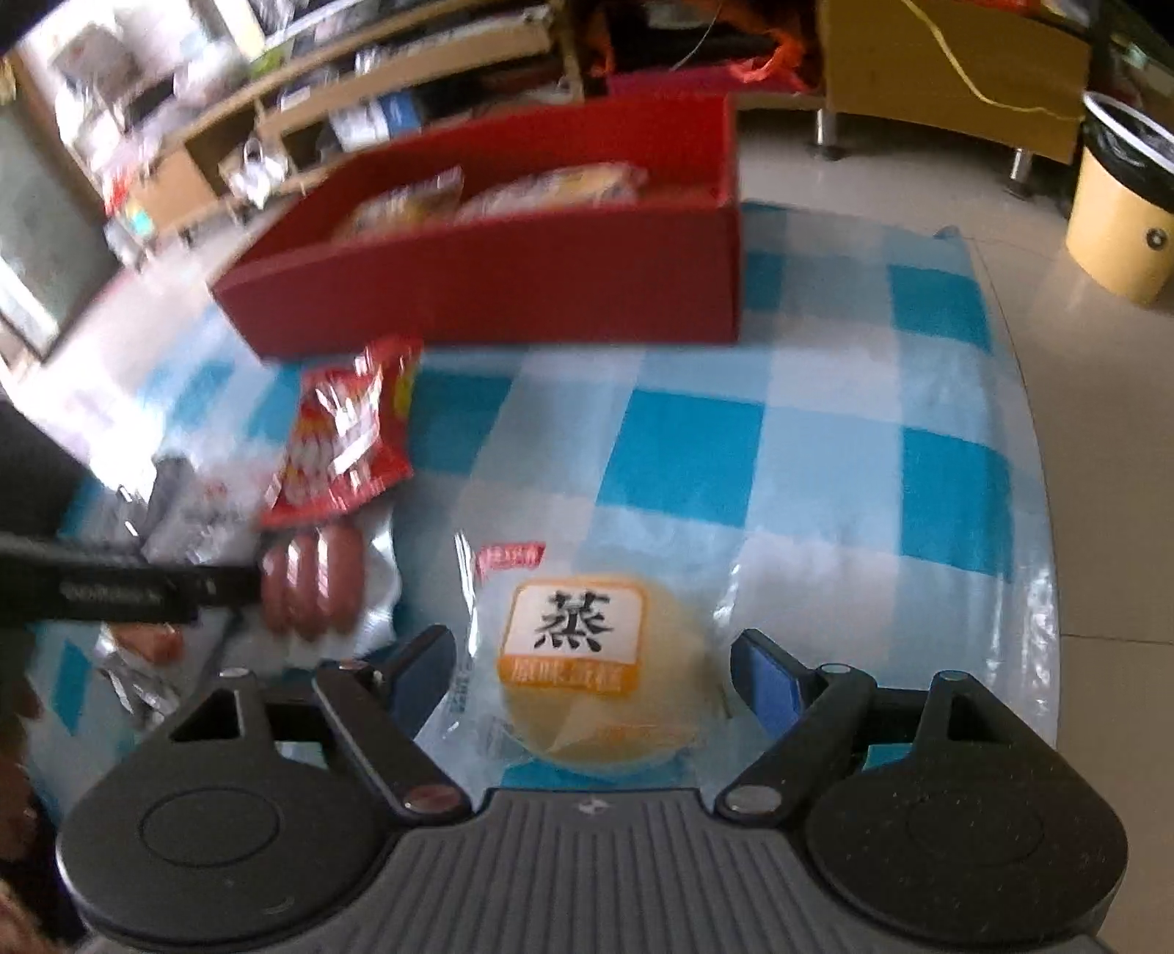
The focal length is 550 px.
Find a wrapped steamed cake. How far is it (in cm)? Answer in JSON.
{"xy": [587, 660], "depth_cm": 13.0}
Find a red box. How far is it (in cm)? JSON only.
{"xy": [513, 279], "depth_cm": 21.3}
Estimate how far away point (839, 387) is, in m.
0.20
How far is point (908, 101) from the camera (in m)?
0.53
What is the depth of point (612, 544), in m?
0.19
